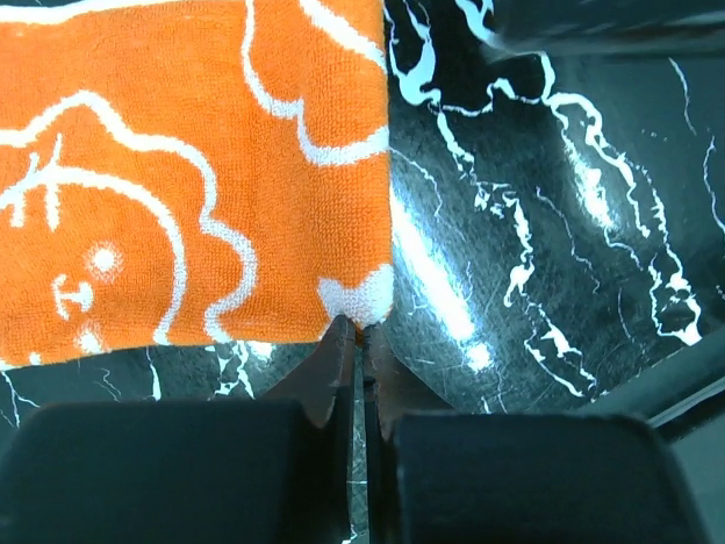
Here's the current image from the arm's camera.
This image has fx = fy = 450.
(1) Camera distance of the spot at (157, 123) in cm?
Solution: 17.5 cm
(2) The spot at (134, 291) or the spot at (114, 378): which one is farther away from the camera?
Solution: the spot at (114, 378)
(3) From the camera, how far is the spot at (277, 370) in cm?
Solution: 21.6 cm
(4) Quick check: how far is the spot at (114, 378) from the spot at (589, 101) in cm?
Solution: 25.4 cm
(5) Tell me how far into the scene the spot at (589, 101) sits, measured from the camera. (in cm)
Solution: 20.2 cm
(6) Tell me the distance from the camera to the spot at (73, 16). (in cm)
Solution: 17.4 cm
(7) Taking depth into account, what's the distance between the spot at (134, 291) and the spot at (157, 123) in cm?
Solution: 6.6 cm
